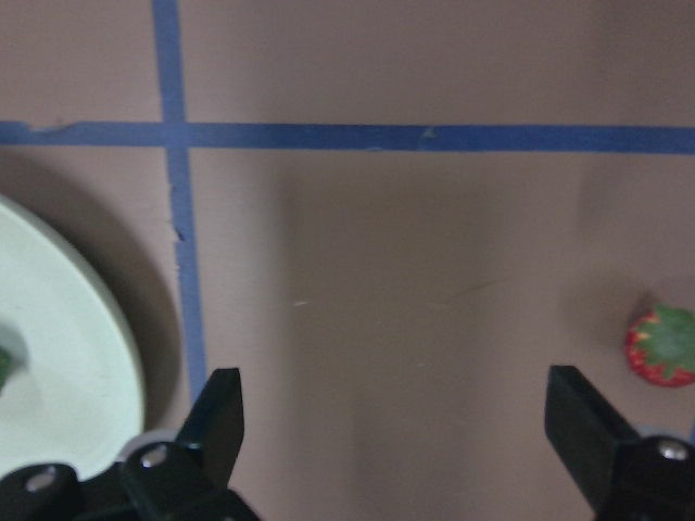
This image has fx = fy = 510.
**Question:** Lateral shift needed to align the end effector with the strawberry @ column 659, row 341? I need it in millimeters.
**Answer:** right by 103

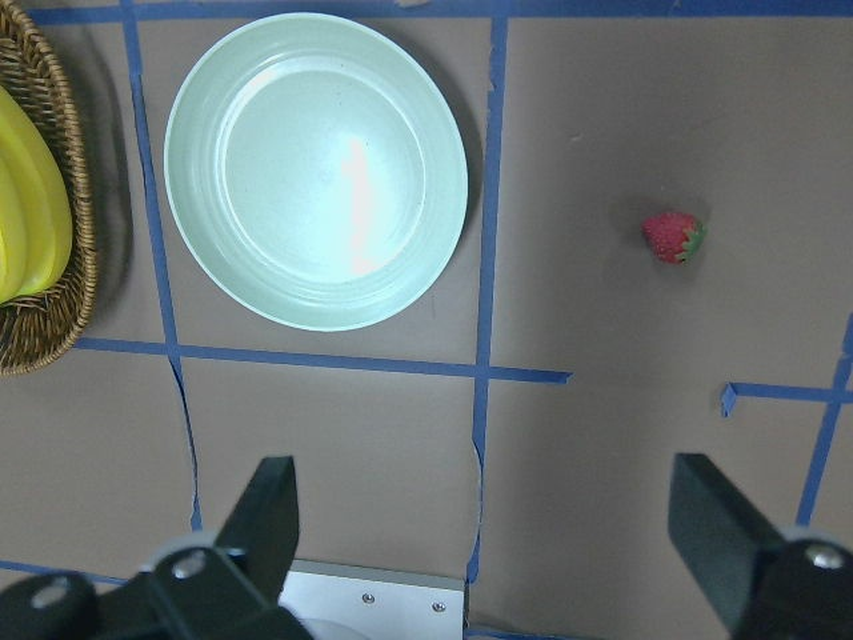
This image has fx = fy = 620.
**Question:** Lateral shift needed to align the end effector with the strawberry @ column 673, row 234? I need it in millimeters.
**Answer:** right by 124

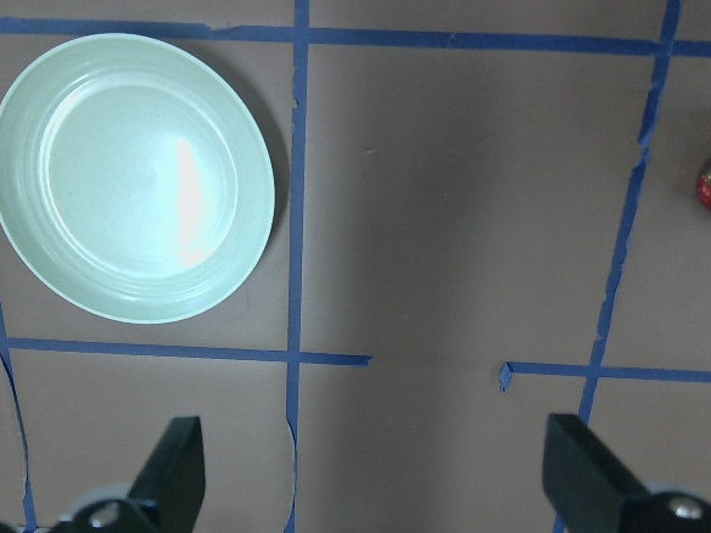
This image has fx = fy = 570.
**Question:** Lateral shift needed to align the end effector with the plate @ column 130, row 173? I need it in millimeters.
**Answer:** left by 158

